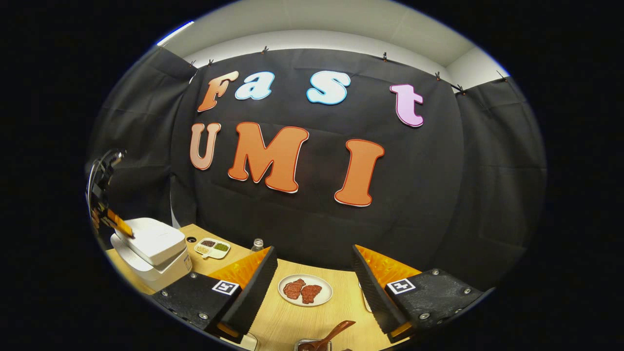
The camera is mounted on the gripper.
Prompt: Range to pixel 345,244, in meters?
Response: roughly 0.63 meters

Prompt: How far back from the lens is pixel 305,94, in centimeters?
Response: roughly 60 centimeters

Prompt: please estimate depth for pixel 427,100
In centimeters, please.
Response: roughly 54 centimeters

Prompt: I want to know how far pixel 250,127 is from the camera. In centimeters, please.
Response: roughly 63 centimeters

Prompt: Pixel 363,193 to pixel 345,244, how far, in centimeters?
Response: roughly 27 centimeters

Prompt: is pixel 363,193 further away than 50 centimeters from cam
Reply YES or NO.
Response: YES

